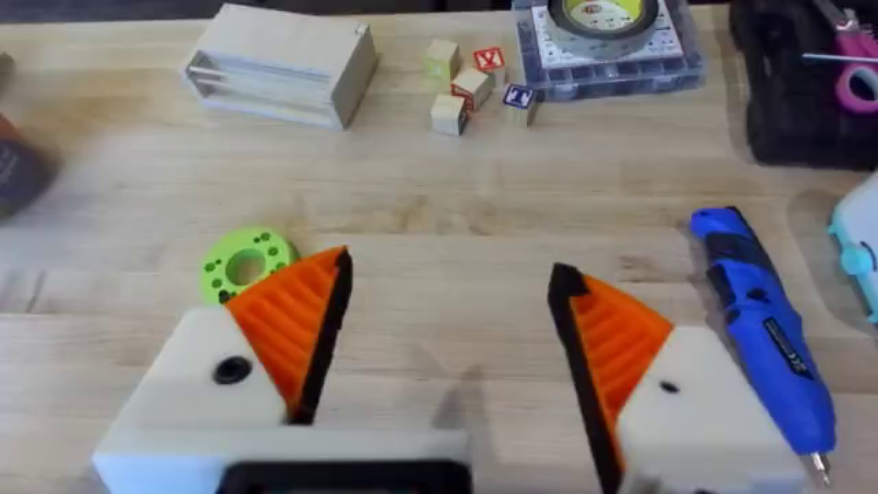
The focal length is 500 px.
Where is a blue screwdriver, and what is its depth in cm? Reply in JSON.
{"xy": [763, 320], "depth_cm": 38.9}
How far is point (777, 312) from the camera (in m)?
0.390
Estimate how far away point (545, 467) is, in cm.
39.1
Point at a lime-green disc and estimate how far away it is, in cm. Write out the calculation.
Pixel: (251, 253)
Edges: (201, 283), (281, 236)
Size in pixels = sqrt((281 - 201)^2 + (283 - 236)^2) = 93 px
Physical size: about 8.4 cm
Distance from the camera = focal length * physical size / size in pixels = 500 * 8.4 / 93 = 45.2 cm
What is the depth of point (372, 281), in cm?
47.2
